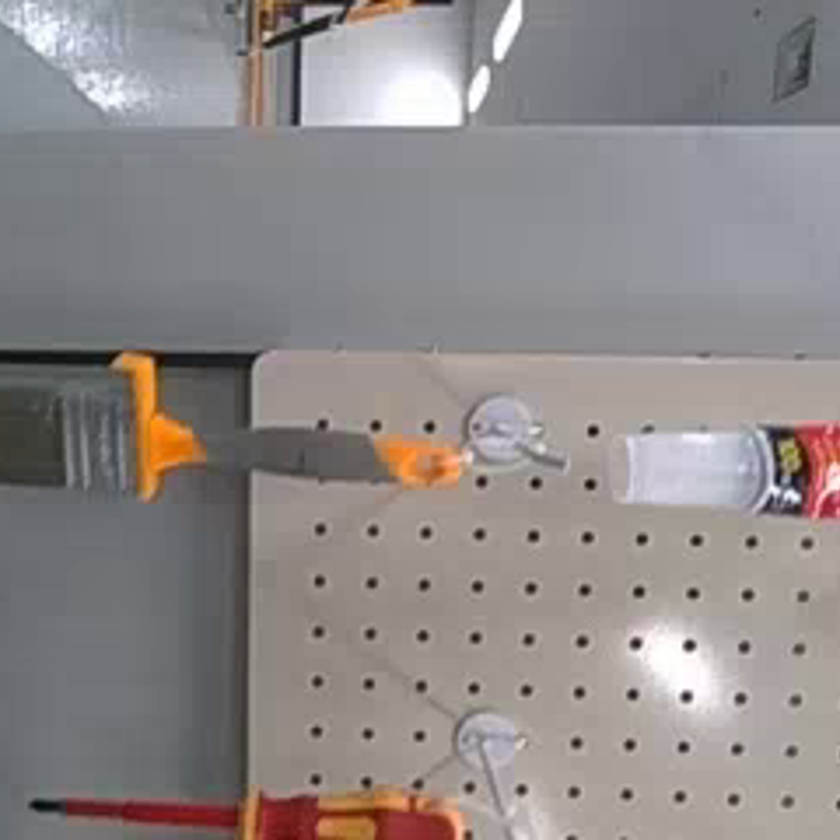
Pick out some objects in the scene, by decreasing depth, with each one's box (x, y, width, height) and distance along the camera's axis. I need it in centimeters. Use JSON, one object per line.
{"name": "metal pegboard hook", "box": [455, 710, 81, 130], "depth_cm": 41.7}
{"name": "metal pegboard hook", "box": [466, 396, 104, 76], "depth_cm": 40.1}

